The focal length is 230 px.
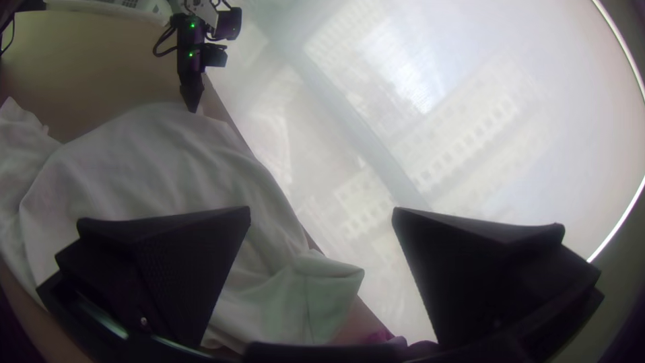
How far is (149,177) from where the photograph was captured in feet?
0.948

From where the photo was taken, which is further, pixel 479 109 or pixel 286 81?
pixel 286 81

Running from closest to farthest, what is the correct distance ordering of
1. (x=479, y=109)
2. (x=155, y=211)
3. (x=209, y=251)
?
(x=209, y=251) → (x=155, y=211) → (x=479, y=109)

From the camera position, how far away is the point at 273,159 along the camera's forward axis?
76.9cm

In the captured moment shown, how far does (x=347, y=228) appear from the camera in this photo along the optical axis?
70.5 cm

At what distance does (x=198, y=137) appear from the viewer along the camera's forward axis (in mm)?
416

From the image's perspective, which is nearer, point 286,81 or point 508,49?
point 508,49

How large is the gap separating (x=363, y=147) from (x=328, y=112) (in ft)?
0.488

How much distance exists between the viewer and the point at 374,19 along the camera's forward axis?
20.61 inches

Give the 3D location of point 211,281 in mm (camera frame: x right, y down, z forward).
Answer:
(-41, 38, 73)

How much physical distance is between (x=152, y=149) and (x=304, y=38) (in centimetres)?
56.1

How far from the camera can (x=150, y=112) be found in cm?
34.0

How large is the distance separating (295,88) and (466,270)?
72.1 cm

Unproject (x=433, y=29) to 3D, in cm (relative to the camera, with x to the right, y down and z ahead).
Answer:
(29.8, -39.1, 46.0)

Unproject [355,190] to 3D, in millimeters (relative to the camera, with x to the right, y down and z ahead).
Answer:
(95, 28, 676)

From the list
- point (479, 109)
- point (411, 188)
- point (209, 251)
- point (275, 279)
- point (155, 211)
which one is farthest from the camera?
point (411, 188)

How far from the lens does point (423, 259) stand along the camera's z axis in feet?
0.261

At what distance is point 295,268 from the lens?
0.415 meters

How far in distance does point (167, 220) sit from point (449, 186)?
62.6cm

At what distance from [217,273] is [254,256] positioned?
31.3 centimetres

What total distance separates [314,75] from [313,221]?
1.524ft

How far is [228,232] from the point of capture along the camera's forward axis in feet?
0.282

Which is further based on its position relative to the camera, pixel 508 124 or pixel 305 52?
pixel 305 52
